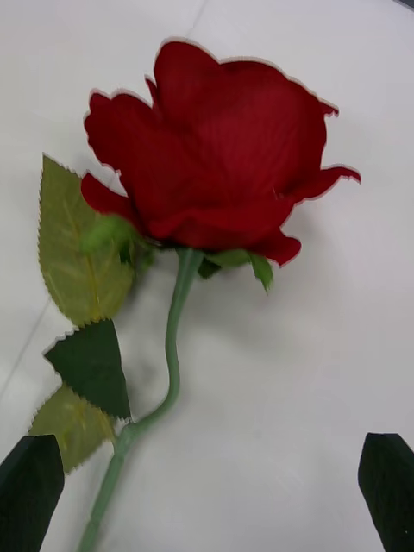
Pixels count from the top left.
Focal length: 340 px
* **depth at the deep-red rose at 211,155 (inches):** 3.5
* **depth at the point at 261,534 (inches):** 5.9
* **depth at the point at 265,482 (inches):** 6.0
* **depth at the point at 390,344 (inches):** 6.4
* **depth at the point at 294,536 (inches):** 5.9
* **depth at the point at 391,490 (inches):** 3.3
